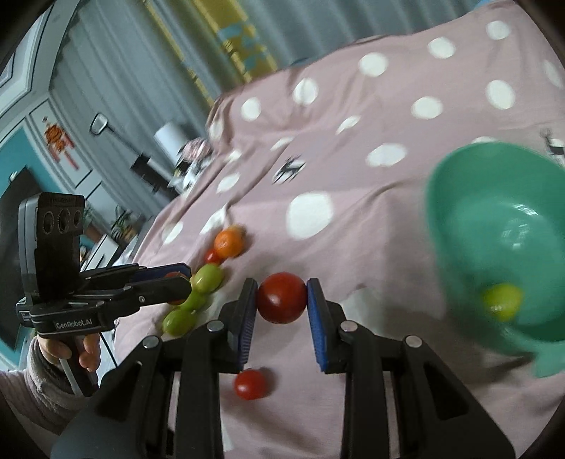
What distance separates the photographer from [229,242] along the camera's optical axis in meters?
0.310

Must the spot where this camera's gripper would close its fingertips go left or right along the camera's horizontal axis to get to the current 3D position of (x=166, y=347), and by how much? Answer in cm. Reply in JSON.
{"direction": "left", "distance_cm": 4.8}

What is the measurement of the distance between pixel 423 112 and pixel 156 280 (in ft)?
1.745

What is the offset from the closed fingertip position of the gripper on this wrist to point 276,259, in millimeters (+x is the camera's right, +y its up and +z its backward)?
(-11, -1, -154)

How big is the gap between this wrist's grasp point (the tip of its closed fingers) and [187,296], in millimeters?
76

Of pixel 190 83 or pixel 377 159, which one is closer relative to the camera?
pixel 377 159

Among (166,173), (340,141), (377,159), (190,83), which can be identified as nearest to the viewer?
(377,159)

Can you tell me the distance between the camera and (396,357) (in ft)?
0.209

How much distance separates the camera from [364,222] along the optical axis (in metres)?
0.230

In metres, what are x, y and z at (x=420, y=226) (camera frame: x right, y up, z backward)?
(0.149, 0.005, -0.203)

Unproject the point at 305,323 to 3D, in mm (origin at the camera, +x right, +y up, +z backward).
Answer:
(21, -92, -200)

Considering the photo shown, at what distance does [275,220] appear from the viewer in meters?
0.325

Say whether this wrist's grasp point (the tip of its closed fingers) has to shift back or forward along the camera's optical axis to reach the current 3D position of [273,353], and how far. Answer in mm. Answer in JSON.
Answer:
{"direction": "forward", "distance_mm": 61}

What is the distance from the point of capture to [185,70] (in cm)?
89.1

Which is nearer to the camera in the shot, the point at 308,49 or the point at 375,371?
the point at 375,371

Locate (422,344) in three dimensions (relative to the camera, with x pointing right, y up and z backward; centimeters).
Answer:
(5.3, -4.4, -6.3)

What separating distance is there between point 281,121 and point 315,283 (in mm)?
574

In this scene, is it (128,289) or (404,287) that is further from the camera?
(404,287)

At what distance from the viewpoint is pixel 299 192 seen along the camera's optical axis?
357mm

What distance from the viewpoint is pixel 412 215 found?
0.209 metres

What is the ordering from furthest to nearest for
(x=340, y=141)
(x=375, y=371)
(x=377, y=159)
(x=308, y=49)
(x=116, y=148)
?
(x=116, y=148)
(x=308, y=49)
(x=340, y=141)
(x=377, y=159)
(x=375, y=371)

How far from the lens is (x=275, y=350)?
0.630 feet

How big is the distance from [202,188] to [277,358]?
20.51 inches

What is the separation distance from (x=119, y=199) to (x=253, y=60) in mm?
2175

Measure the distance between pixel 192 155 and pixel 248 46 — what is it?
1.987 ft

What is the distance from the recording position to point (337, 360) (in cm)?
6.6

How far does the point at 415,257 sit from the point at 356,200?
0.341 feet
